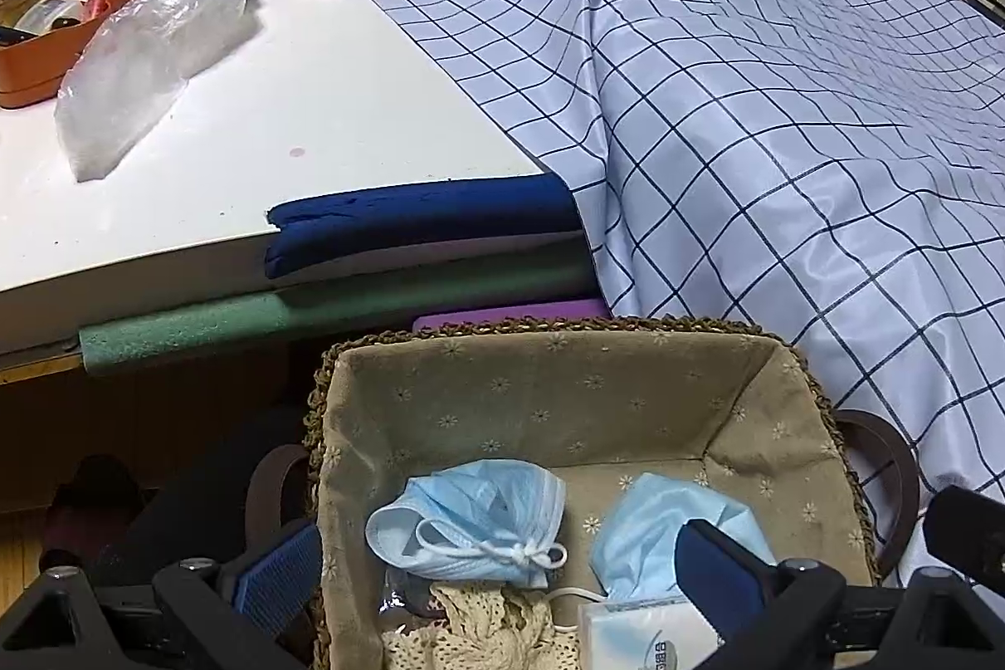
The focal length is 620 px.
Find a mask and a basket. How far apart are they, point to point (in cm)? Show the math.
Mask: at (469, 520), depth ≈ 25.6 cm
Basket: at (813, 425), depth ≈ 26.5 cm
Offset across the image ≈ 16.4 cm
Depth offset = 26.5 - 25.6 = 0.9 cm
Total distance = √(offset across the image² + depth offset²) = √(16.4² + 0.9²) = 16.4 cm
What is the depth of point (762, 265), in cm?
30.2
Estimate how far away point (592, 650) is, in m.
0.244
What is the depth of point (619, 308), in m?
0.389
